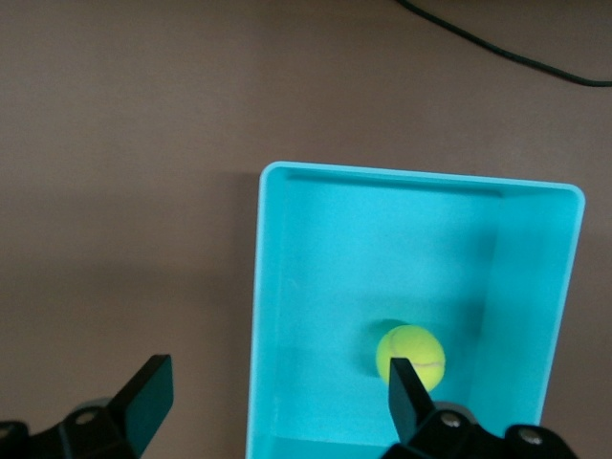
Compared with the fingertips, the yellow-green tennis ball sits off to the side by 0.111 m to the right.
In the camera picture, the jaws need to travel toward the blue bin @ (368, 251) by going up.
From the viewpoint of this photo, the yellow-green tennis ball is 0.347 m away.
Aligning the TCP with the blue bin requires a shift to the right.
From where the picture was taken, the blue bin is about 0.385 m away.
